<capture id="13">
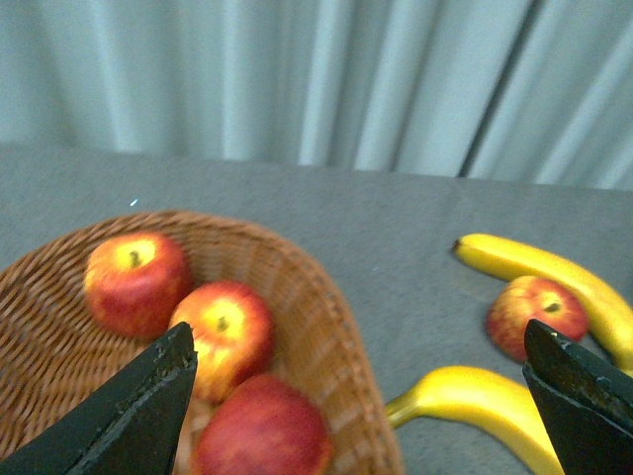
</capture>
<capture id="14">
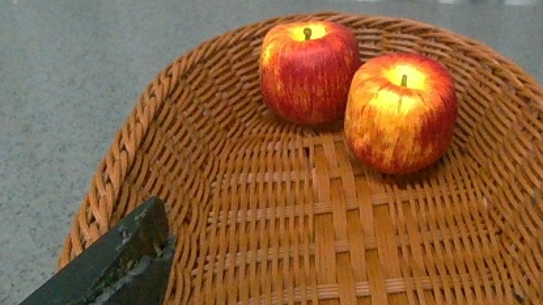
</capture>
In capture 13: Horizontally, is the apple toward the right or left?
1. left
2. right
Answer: 1.
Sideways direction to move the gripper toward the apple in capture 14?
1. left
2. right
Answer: 2.
